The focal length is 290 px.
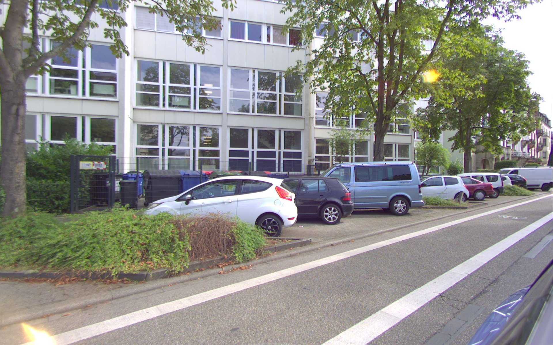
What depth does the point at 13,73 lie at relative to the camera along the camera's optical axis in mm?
5273

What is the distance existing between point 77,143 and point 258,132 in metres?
11.2

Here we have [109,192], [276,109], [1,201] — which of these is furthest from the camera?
[276,109]

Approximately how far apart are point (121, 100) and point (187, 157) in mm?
4675

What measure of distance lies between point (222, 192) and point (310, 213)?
10.5 ft

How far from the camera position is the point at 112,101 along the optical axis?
49.3 ft

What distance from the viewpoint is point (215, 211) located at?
6.65 meters

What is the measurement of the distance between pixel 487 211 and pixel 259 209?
10172mm

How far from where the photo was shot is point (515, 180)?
25.5 metres

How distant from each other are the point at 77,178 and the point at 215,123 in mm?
9472

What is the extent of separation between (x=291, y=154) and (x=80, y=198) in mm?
12491

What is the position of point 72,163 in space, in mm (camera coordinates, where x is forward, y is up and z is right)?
(9284, 183, -6498)

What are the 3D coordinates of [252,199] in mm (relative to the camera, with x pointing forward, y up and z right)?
(6641, -685, -480)

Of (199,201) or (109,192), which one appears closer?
(199,201)

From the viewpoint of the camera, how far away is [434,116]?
20.6 meters

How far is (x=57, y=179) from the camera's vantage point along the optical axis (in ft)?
31.3

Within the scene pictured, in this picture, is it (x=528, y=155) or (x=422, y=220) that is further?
(x=528, y=155)

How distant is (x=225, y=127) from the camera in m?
18.0

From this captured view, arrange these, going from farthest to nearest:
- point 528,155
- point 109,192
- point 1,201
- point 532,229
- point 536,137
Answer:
point 536,137, point 528,155, point 109,192, point 532,229, point 1,201

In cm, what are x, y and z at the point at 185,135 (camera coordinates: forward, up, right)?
(2234, 257, -685)

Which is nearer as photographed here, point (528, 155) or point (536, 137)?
point (528, 155)

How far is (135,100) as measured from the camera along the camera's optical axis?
1694cm

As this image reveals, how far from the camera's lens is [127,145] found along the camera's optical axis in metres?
15.7
